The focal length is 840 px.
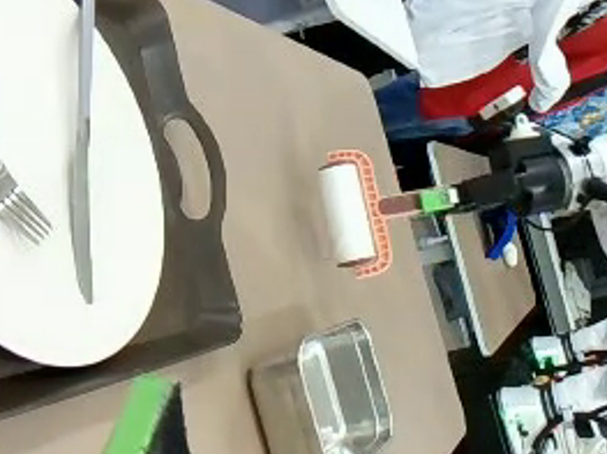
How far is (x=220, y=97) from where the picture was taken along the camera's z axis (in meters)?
0.789

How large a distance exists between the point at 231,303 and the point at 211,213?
0.073 meters

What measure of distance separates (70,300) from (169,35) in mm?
263

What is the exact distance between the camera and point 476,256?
2.278 m

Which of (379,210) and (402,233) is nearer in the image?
(379,210)

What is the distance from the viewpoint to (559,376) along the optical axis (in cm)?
226.0

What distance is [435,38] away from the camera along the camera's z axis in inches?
80.29

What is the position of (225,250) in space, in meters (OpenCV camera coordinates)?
(-0.068, 0.020, 0.721)

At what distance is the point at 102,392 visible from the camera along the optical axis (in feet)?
1.688

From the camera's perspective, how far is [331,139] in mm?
1060

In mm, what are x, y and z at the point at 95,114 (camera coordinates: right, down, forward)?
(-142, -75, 557)

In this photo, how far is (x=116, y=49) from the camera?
62.1 centimetres

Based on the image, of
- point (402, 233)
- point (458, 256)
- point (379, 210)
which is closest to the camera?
point (379, 210)

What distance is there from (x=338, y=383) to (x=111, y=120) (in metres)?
0.383

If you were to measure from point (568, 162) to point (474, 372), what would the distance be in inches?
51.10

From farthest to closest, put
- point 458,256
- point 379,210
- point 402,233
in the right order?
point 458,256 → point 402,233 → point 379,210

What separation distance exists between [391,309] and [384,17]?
0.726 meters

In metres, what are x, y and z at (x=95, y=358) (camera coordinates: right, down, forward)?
(-0.123, 0.078, 0.483)

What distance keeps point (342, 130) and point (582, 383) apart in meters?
1.302

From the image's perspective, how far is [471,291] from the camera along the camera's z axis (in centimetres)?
212.2

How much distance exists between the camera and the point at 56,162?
20.16 inches

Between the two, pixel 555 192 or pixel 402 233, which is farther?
pixel 402 233
